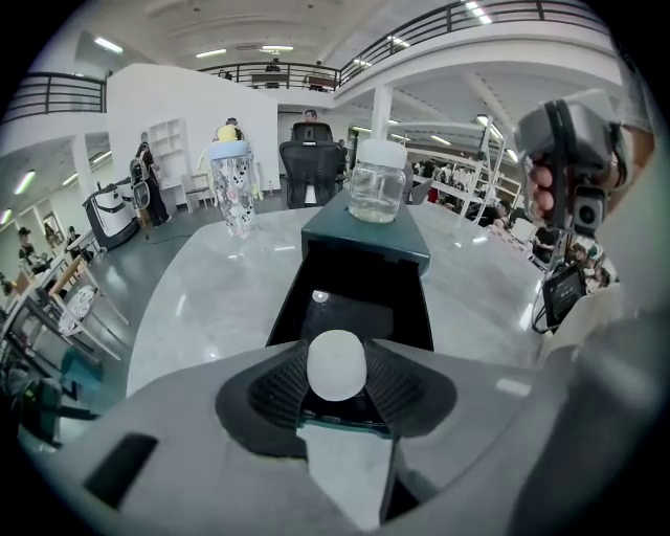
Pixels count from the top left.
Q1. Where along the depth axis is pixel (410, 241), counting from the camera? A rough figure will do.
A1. 18 centimetres

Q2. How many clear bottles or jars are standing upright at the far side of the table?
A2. There are two of them.

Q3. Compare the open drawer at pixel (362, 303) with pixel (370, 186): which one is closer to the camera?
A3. pixel (370, 186)

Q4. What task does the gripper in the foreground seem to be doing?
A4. It seems to be putting a small white rounded object into the open drawer or taking it out.

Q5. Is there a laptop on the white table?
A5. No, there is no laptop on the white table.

